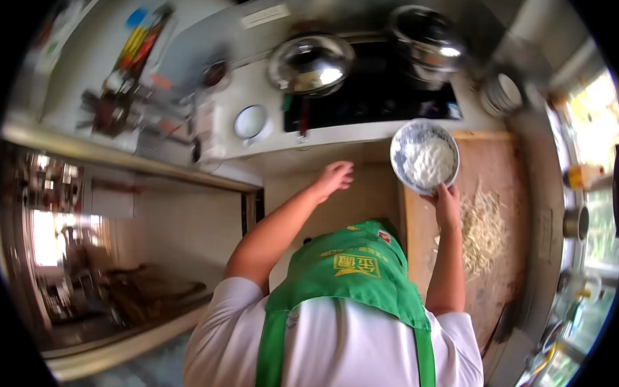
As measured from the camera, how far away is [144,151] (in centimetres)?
82.2

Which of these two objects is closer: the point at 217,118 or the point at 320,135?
the point at 320,135

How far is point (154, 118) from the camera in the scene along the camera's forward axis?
520mm

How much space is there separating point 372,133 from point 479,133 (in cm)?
47.2

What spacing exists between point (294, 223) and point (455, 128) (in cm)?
71.0

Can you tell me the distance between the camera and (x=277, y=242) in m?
0.408

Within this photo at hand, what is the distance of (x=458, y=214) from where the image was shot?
39.2 centimetres

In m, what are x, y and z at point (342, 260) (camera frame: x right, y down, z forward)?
(0.064, 0.130, 0.386)

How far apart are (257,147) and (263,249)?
0.524 meters

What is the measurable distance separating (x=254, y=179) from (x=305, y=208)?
1368 mm

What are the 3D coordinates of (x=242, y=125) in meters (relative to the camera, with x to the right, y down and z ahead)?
(-0.281, -0.283, 0.804)

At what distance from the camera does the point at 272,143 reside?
0.786m

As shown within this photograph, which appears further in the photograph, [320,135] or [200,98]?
[200,98]

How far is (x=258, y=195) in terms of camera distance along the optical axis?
1650mm

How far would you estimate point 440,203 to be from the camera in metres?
0.417

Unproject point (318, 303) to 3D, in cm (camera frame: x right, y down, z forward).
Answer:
(1.1, 14.6, 24.9)

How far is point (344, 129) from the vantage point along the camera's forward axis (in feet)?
2.330

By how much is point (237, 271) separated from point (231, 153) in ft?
1.969

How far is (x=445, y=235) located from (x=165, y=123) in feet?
2.926

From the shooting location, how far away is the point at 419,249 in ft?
2.083
